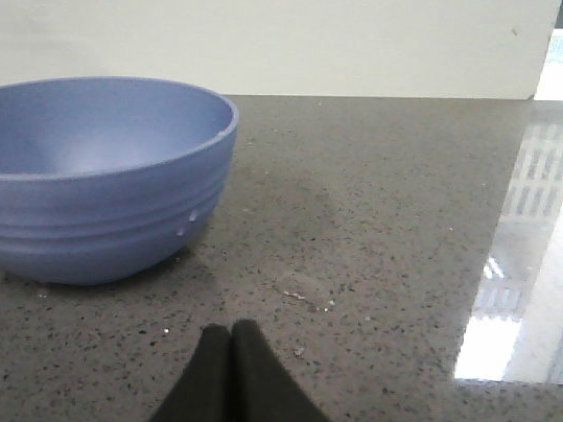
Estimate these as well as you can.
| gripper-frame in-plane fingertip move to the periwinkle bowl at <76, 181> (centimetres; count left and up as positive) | 5.3, 2.3 |
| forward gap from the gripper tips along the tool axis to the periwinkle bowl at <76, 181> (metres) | 0.070 |
